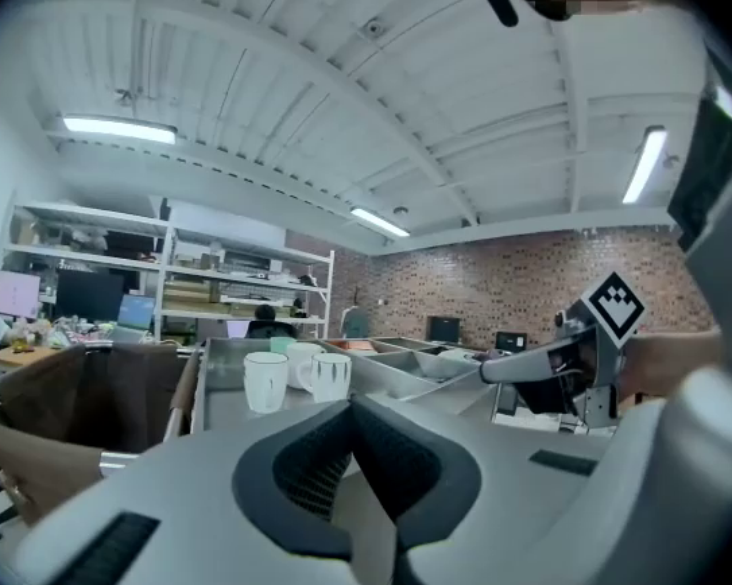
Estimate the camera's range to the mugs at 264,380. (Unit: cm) Somewhere near 27.4 cm.
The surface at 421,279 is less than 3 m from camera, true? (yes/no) no
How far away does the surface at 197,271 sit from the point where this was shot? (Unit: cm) Somewhere near 159.6 cm.
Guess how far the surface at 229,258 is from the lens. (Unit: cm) About 594.0 cm.
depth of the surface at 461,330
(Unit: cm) The camera is 308.8 cm from the surface at 461,330.
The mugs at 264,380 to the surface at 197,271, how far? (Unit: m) That's roughly 2.011 m.
